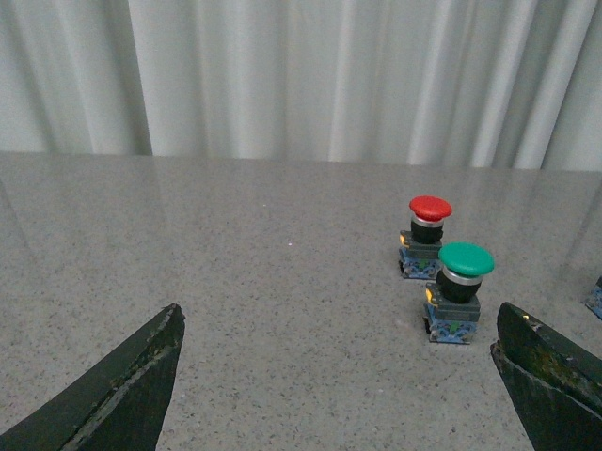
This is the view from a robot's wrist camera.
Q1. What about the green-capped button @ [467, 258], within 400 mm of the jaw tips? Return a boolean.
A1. True

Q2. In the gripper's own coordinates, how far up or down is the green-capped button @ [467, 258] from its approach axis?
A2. 82 mm down

